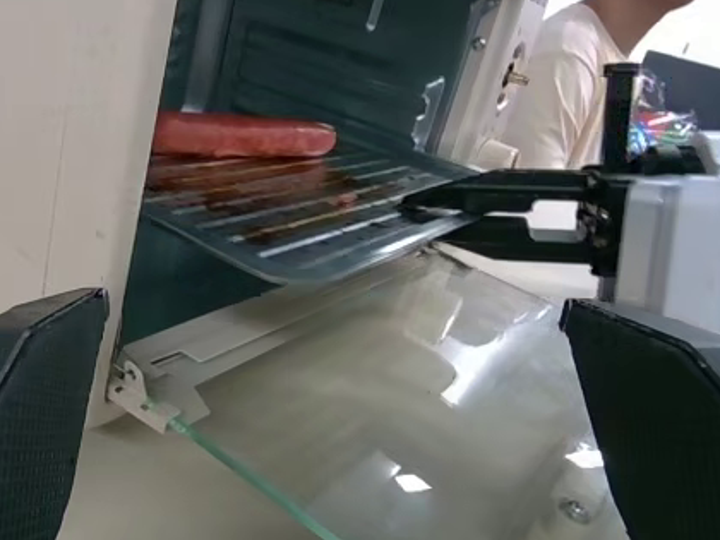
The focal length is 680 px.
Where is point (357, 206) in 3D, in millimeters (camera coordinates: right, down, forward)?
(-2, -26, 278)

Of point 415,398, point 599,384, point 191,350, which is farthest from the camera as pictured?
point 415,398

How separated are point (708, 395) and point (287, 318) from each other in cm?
22.8

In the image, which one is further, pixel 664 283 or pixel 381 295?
pixel 381 295

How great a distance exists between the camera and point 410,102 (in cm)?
42.9

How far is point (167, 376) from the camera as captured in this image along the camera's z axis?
0.215 m

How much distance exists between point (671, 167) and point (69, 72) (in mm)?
213

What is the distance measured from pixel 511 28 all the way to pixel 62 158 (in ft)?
0.979

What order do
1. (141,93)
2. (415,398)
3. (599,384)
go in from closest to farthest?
(599,384) → (141,93) → (415,398)

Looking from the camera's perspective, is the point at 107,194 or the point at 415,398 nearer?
the point at 107,194

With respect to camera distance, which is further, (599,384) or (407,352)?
(407,352)

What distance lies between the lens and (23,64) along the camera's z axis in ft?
0.591

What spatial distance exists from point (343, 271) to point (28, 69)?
0.352ft

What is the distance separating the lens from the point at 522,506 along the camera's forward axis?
0.274 metres

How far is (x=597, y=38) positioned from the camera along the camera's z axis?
1088mm

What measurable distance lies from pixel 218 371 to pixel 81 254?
6.8cm

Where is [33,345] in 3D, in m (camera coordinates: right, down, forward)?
(-0.036, 0.008, 0.072)

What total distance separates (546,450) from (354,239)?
0.144 metres

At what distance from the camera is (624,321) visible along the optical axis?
0.092 meters

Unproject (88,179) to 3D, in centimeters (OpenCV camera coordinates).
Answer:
(-7.4, -2.5, 17.8)

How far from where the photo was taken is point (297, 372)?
1.035 feet

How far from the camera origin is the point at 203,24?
465mm

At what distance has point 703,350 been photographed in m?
0.079
